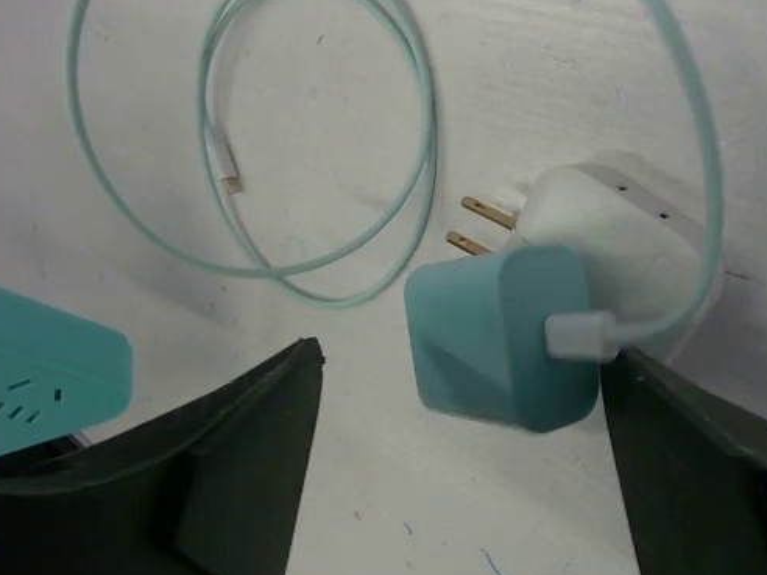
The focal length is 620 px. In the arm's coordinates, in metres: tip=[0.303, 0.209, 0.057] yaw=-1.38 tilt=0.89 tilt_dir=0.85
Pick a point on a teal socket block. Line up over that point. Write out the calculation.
Teal socket block: pixel (476, 310)
Spot straight below the gripper: (460, 354)
Offset right in the image ≈ 0.006 m
Offset up in the image ≈ 0.012 m
Image right, in the arm's axes = (cos(yaw), sin(yaw)) = (cos(-1.38), sin(-1.38)) = (0.190, -0.982)
Image up, in the arm's axes = (-sin(yaw), cos(yaw)) = (0.982, 0.190)
Move = offset right × image right + offset up × image up = 0.006 × (0.190, -0.982) + 0.012 × (0.982, 0.190) = (0.013, -0.004) m
Target = tip + move = (0.303, 0.209) + (0.013, -0.004) = (0.316, 0.205) m
Distance to move = √(0.013² + (-0.004)²) = 0.014 m
Lined up before moving (within 0.02 m)? 0.014 < 0.02, so yes
